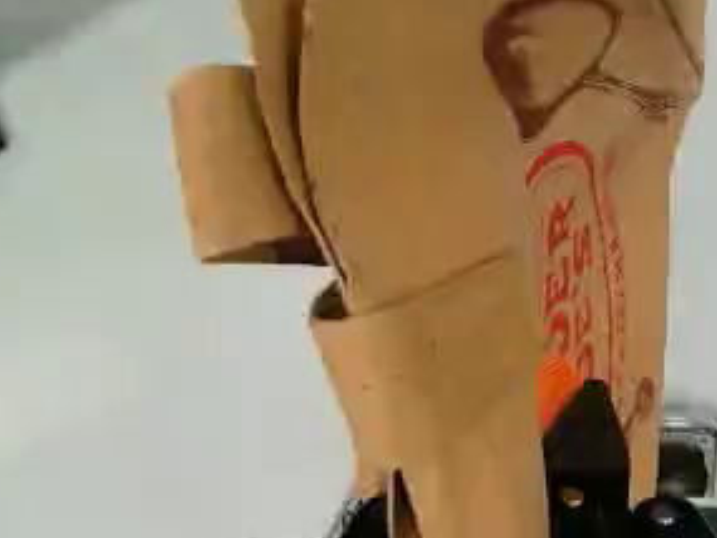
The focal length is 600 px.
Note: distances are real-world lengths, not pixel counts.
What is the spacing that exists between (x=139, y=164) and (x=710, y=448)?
1.053 m

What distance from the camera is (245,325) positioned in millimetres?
1156

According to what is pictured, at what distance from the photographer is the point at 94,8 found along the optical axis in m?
1.108

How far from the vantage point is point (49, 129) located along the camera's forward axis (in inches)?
46.30

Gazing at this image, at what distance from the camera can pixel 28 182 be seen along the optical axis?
3.957ft

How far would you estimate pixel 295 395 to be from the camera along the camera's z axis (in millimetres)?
1158

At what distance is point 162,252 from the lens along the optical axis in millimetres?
1168

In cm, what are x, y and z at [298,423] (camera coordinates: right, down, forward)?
(-10.2, 28.1, 116.9)

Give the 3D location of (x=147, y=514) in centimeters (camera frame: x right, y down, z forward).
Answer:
(-38.2, 46.3, 129.0)

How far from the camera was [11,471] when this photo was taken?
52.96 inches

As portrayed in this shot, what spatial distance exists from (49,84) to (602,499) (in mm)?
1222

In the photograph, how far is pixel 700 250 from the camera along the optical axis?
0.896m

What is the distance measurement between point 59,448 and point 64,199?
0.469 metres

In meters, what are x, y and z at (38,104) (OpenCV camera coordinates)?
(-0.512, -0.276, 1.172)

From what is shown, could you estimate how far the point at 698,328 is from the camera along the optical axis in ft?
3.023
